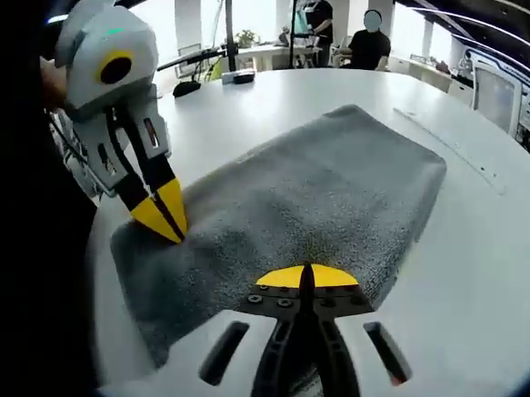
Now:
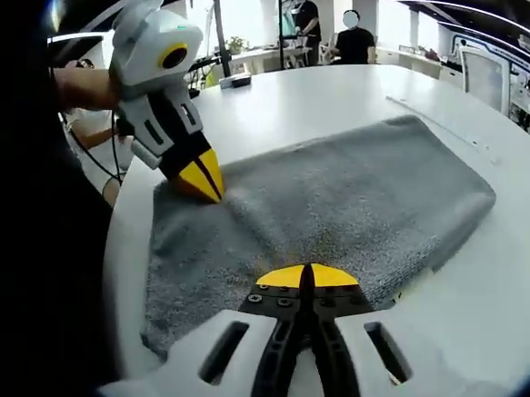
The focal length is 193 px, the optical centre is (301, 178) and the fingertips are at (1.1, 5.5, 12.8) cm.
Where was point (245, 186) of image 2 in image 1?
[232, 190]
